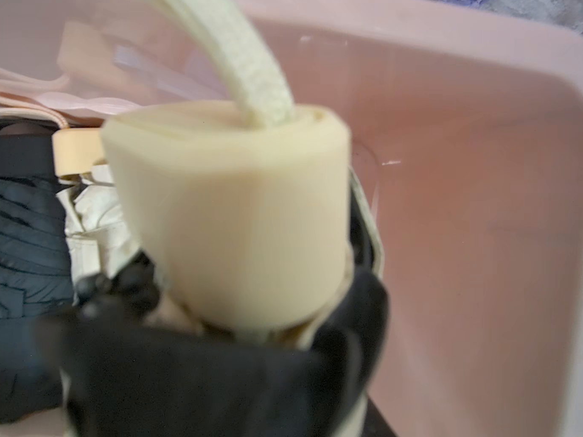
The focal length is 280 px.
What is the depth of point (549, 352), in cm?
9.2
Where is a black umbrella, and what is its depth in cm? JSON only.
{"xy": [12, 257], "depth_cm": 15.1}
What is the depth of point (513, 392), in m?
0.101
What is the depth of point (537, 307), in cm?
9.7
